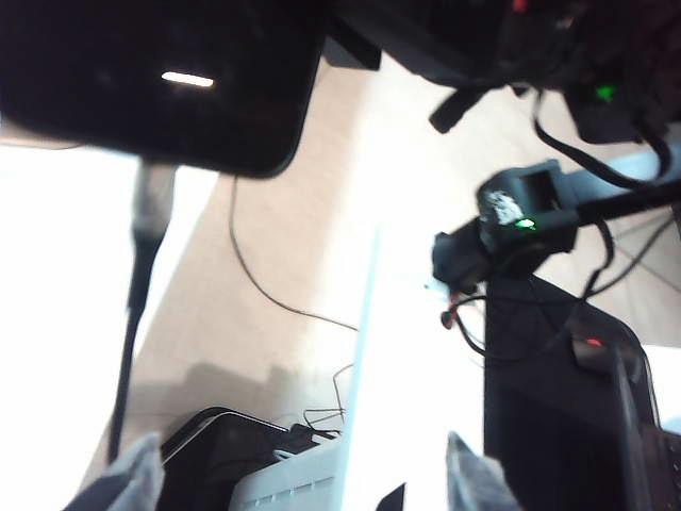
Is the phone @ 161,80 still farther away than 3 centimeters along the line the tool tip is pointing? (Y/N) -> Y
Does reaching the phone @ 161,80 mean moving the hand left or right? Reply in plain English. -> Relative to the end effector, the phone @ 161,80 falls on the left.
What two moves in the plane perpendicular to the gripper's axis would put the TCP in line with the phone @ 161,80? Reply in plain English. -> To line the gripper up with the phone @ 161,80 in its own frame, it should move 3.6 centimeters to the left and 6.0 centimeters up.
